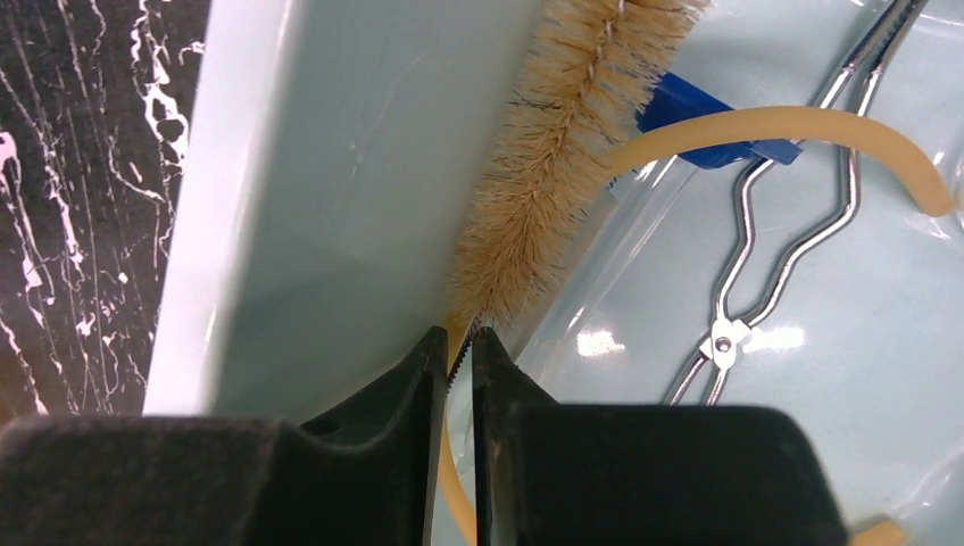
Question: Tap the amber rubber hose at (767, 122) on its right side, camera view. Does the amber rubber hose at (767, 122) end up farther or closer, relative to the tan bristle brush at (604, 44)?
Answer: closer

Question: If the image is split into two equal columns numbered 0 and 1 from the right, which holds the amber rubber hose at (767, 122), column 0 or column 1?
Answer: column 0

